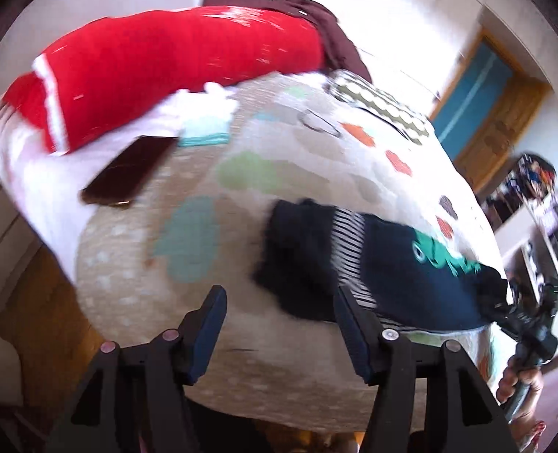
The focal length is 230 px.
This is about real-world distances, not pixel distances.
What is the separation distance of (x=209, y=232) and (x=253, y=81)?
1.636 feet

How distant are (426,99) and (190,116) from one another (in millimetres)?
2284

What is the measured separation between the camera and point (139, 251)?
6.88 inches

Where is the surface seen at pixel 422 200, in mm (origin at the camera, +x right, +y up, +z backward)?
(302, 57, -405)

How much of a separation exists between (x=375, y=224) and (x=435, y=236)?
0.183 metres

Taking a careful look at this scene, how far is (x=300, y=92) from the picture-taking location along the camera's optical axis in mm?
557

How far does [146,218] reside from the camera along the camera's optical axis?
0.625ft

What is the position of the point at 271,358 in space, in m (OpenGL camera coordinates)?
(-0.006, -0.115, -0.173)

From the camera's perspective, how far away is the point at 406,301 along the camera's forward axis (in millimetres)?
219

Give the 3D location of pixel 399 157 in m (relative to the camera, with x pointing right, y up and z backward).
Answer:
(0.300, 0.173, -0.488)

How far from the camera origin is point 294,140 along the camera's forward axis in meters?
0.368

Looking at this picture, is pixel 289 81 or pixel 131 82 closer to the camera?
pixel 131 82

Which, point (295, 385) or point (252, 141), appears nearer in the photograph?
point (295, 385)

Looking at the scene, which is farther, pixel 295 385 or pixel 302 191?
pixel 302 191

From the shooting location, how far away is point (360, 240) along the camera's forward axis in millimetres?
240

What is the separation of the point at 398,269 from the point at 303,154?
225 mm

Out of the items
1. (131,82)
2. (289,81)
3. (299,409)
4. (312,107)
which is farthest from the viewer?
(289,81)

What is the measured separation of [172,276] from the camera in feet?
0.576

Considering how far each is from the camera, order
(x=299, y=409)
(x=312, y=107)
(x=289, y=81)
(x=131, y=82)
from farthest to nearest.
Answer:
1. (x=289, y=81)
2. (x=312, y=107)
3. (x=131, y=82)
4. (x=299, y=409)

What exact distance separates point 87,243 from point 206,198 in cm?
13.9

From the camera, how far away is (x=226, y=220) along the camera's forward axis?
22.5 centimetres

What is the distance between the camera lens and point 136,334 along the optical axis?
6.32 inches

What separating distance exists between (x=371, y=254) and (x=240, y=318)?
0.155m
